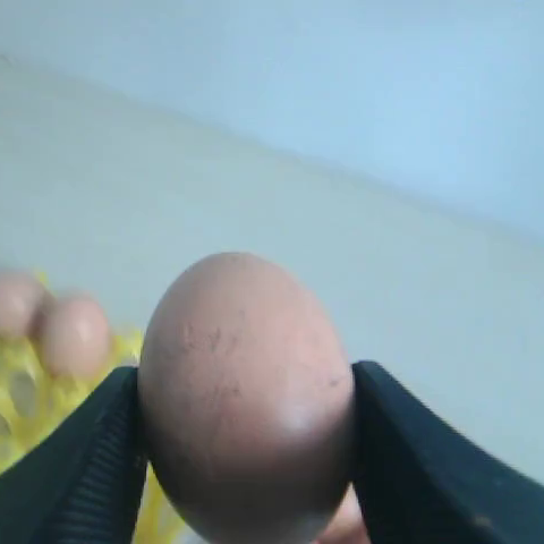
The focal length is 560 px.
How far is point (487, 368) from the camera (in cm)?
39.8
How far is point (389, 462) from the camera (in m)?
0.091
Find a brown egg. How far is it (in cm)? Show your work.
Pixel: (245, 376)
Edge pixels: (139, 398), (351, 398)
Size in pixels = 351 - 139 = 212 px
True size ≈ 3.9 cm
Depth = focal length · true size / size in pixels = 560 · 3.9 / 212 = 10.3 cm
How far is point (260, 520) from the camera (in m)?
0.096
